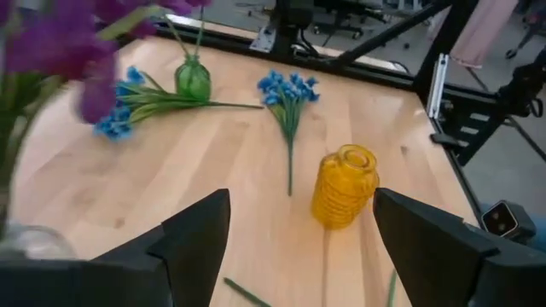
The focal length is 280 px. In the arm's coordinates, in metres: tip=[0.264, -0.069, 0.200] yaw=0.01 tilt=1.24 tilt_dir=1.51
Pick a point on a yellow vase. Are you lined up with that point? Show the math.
Yellow vase: at (347, 178)
Going straight down, the gripper lands: below the picture
Gap right in the picture ≈ 0.094 m
Gap up in the picture ≈ 0.150 m
Picture right, in the arm's axes = (cos(yaw), sin(yaw)) = (cos(0.01), sin(0.01)) = (1.000, 0.010)
Picture up, in the arm's axes = (-sin(yaw), cos(yaw)) = (-0.010, 1.000)
Move = gap right × picture right + gap up × picture up = 0.094 × (1.000, 0.010) + 0.150 × (-0.010, 1.000) = (0.092, 0.151) m
New position = tip + move = (0.264, -0.069) + (0.092, 0.151) = (0.356, 0.082) m
Distance to move = √(0.092² + 0.151²) = 0.177 m
Lined up (within 0.02 m)? 0.177 ≥ 0.02, so no
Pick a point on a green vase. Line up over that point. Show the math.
Green vase: at (192, 76)
Going straight down, the gripper lands: below the picture
Gap right in the picture ≈ -0.133 m
Gap up in the picture ≈ 0.398 m
Picture right, in the arm's axes = (cos(yaw), sin(yaw)) = (cos(0.01), sin(0.01)) = (1.000, 0.010)
Picture up, in the arm's axes = (-sin(yaw), cos(yaw)) = (-0.010, 1.000)
Move = gap right × picture right + gap up × picture up = -0.133 × (1.000, 0.010) + 0.398 × (-0.010, 1.000) = (-0.137, 0.397) m
New position = tip + move = (0.264, -0.069) + (-0.137, 0.397) = (0.127, 0.328) m
Distance to move = √((-0.137)² + 0.397²) = 0.420 m
Already lined up (within 0.02 m)? 0.420 ≥ 0.02, so no
